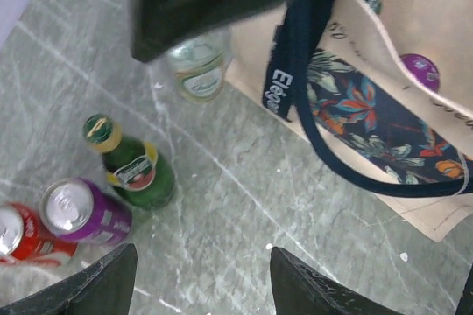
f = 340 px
Question: Fingertip proximity: the green bottle at [137, 168] or the red can at [10, 235]?
a) the green bottle b) the red can
Answer: a)

Question: How far are the pincers' tips from the purple can at [84, 212]?
a) 0.22 m b) 0.31 m
Answer: a)

